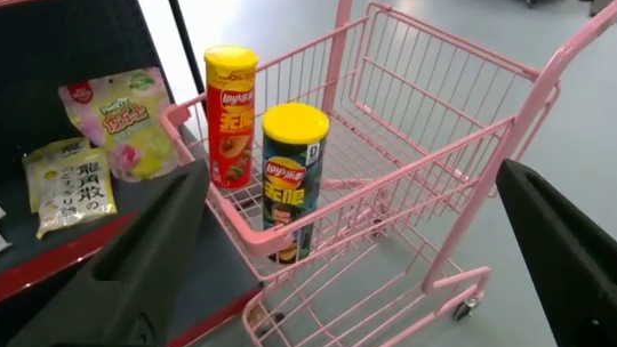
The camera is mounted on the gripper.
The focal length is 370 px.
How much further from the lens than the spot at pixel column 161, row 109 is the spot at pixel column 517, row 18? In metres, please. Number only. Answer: 1.61
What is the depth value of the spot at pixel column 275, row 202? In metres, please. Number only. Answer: 0.41
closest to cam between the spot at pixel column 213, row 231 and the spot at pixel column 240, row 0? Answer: spot at pixel column 213, row 231
